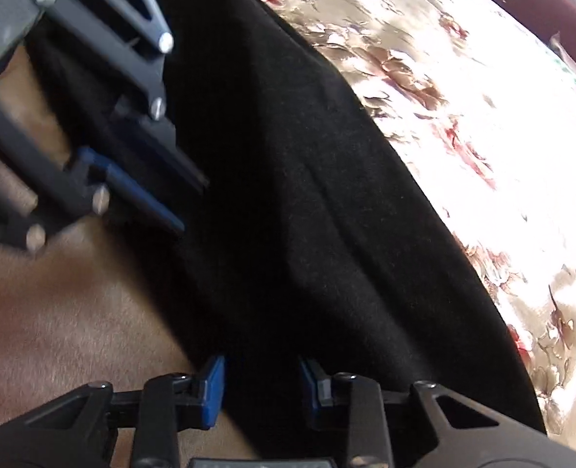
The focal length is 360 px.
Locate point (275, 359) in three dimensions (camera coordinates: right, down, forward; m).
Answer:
(-0.005, 0.053, 0.148)

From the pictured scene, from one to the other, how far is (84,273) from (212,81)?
0.410 ft

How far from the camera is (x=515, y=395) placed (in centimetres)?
14.2

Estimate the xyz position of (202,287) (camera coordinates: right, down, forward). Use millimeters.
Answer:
(-38, 24, 160)

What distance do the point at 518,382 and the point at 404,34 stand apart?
0.435m

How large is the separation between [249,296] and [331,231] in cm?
5.0

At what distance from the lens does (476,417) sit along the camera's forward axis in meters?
0.068

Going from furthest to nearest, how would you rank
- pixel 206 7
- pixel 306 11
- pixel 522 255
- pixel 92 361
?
pixel 306 11, pixel 522 255, pixel 206 7, pixel 92 361

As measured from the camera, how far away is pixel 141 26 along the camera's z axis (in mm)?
111

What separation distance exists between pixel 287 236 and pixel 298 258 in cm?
1.1

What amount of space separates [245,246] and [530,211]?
0.906 ft

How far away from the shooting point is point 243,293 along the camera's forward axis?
16.1 cm

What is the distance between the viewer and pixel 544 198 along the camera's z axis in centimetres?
31.0

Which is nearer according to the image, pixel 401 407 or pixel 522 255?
pixel 401 407

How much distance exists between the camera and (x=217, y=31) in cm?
20.1

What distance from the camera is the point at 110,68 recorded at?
0.109 metres

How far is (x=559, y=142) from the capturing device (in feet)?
1.336

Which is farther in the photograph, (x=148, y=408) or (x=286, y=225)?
(x=286, y=225)

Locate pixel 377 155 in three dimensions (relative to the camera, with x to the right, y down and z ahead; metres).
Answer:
(0.051, -0.045, 0.201)

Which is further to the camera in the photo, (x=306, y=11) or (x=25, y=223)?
(x=306, y=11)

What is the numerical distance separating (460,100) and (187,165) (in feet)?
1.094

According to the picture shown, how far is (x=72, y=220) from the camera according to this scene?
0.108 m

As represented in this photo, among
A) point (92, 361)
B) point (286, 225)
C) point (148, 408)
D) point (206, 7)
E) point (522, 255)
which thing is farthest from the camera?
point (522, 255)
